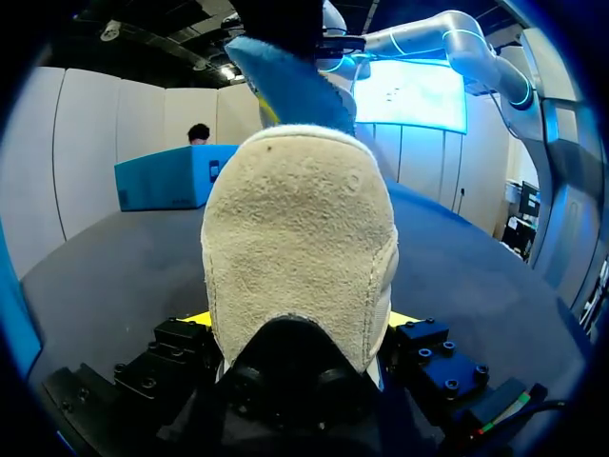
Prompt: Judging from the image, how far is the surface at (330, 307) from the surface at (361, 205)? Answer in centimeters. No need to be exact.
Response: 4

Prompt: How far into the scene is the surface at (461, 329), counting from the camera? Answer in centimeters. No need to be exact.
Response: 11

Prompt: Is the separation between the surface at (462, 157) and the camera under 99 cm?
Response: No.

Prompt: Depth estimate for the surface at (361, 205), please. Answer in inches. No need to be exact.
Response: 3

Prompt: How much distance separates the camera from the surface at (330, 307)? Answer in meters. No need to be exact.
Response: 0.06

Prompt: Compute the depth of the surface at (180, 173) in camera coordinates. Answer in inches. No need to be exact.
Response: 14

